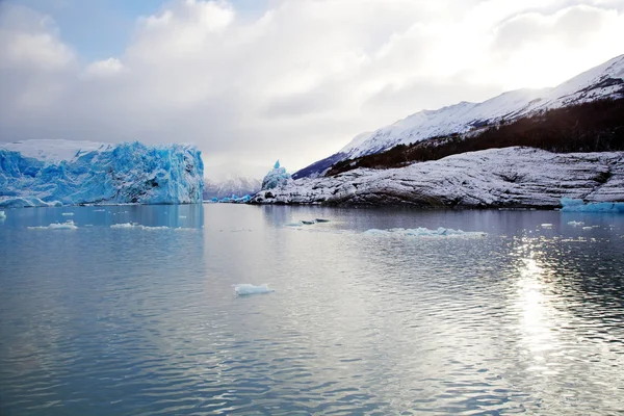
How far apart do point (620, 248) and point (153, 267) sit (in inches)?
994

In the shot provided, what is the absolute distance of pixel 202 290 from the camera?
17391 millimetres

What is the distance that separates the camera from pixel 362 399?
28.7 ft

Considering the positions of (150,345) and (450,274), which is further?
(450,274)

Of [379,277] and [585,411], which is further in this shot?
[379,277]

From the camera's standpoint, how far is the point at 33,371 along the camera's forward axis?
9875 mm

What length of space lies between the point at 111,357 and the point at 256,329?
11.5ft

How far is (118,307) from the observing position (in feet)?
49.2

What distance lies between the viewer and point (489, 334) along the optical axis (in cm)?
1255

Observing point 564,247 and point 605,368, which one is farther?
point 564,247

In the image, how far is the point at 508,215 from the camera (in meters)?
62.9

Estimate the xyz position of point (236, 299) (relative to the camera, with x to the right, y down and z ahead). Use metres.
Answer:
(-2.41, 2.91, 16.12)

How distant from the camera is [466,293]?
17047 mm

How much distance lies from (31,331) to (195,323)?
156 inches

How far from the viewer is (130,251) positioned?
1100 inches

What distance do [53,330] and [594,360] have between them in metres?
12.6

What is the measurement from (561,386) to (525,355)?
1.71 metres

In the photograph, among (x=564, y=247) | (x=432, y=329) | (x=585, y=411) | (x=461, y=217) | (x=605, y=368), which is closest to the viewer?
(x=585, y=411)

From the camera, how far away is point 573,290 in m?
17.6

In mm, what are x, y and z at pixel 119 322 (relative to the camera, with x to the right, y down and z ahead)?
(-5120, 3050, 13398)

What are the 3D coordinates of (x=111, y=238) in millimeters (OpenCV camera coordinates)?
(-13719, 2102, 34594)

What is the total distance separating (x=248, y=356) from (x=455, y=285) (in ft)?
33.1

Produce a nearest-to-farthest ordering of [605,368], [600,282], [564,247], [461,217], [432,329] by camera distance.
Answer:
[605,368], [432,329], [600,282], [564,247], [461,217]
